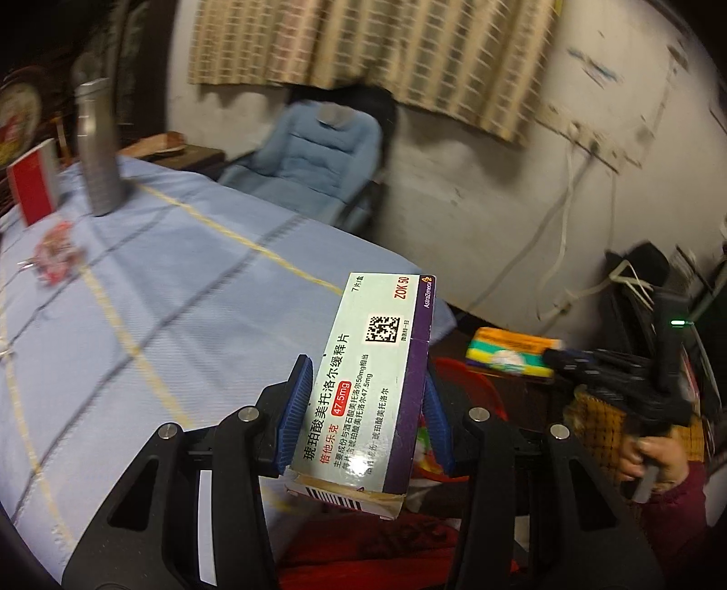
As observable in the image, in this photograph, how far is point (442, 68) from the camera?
593 mm

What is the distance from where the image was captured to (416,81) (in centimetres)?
63.7

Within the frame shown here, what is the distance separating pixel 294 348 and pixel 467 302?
109.8 cm

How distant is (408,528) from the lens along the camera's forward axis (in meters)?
0.229

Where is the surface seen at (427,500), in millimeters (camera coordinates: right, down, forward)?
(205, 690, 712)

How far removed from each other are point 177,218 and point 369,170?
674mm

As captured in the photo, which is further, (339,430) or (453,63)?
(453,63)

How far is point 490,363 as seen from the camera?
0.289 meters

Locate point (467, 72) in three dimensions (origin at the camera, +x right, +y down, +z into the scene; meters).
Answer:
(0.262, -0.555, 0.516)

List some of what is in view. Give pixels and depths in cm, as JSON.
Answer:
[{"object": "medicine box", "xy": [368, 381], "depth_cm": 10.3}, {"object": "blue-clothed table", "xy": [150, 282], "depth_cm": 21.2}]

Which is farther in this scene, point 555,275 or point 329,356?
point 555,275

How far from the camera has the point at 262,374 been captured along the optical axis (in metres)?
0.174

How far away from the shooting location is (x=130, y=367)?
0.495 feet

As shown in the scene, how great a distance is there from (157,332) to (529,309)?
1.238 metres

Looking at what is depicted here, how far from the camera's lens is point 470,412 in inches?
2.97

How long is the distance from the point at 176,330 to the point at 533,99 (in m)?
0.892

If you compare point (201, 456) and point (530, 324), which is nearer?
point (201, 456)

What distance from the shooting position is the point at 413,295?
12.9cm
